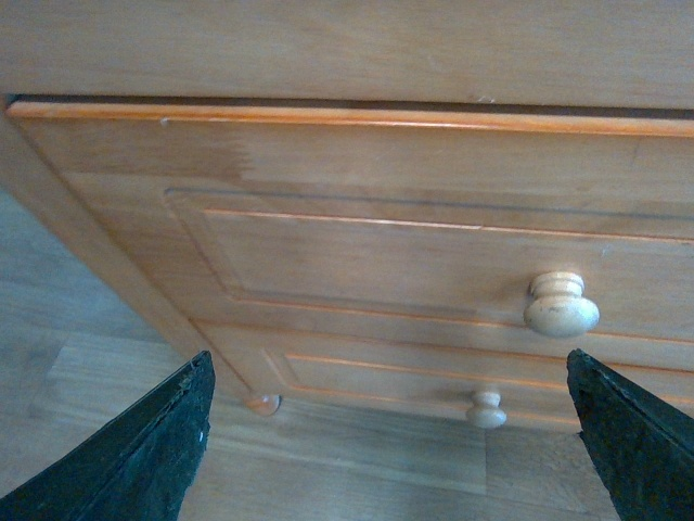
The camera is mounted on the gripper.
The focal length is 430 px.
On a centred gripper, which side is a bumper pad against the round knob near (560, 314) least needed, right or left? Left.
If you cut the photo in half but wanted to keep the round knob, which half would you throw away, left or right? Left.
